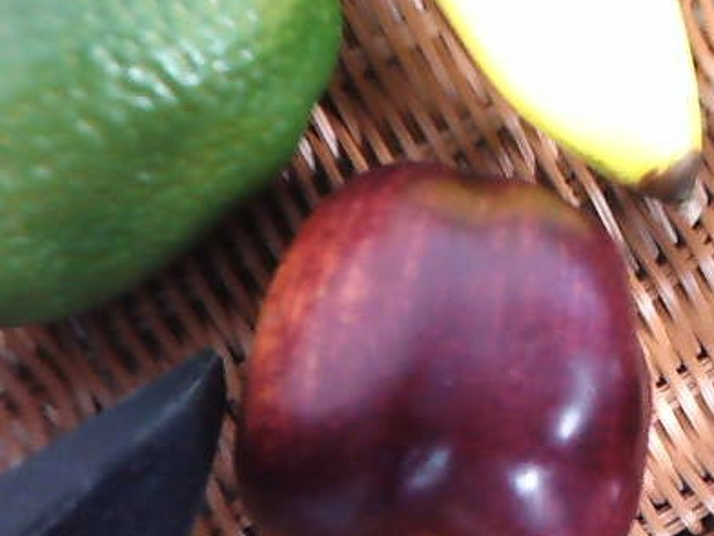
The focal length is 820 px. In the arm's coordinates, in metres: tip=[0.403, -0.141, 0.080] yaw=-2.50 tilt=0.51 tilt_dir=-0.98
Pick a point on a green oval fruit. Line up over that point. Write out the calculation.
Green oval fruit: at (84, 97)
Where the gripper would land: (486, 369)
Gap right in the picture: about -0.055 m
Gap up in the picture: about 0.038 m
Picture right, in the arm's axes = (cos(yaw), sin(yaw)) = (cos(-2.50), sin(-2.50)) = (-0.801, -0.598)
Picture up, in the arm's axes = (-sin(yaw), cos(yaw)) = (0.598, -0.801)
Move = gap right * picture right + gap up * picture up = -0.055 * (-0.801, -0.598) + 0.038 * (0.598, -0.801) = (0.067, 0.002) m
Target = tip + move = (0.403, -0.141) + (0.067, 0.002) = (0.470, -0.139) m
Length of the move = sqrt(0.067^2 + 0.002^2) = 0.067 m
Lined up already (within 0.02 m)? 0.067 >= 0.02, so no
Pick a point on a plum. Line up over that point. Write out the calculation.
Plum: at (448, 380)
Where the gripper would land: (486, 369)
Gap right in the picture: about -0.005 m
Gap up in the picture: about 0.000 m
Picture right, in the arm's axes = (cos(yaw), sin(yaw)) = (cos(-2.50), sin(-2.50)) = (-0.801, -0.598)
Picture up, in the arm's axes = (-sin(yaw), cos(yaw)) = (0.598, -0.801)
Move = gap right * picture right + gap up * picture up = -0.005 * (-0.801, -0.598) + 0.000 * (0.598, -0.801) = (0.004, 0.003) m
Target = tip + move = (0.403, -0.141) + (0.004, 0.003) = (0.407, -0.138) m
Length of the move = sqrt(0.004^2 + 0.003^2) = 0.005 m
Lined up already (within 0.02 m)? 0.005 < 0.02, so yes
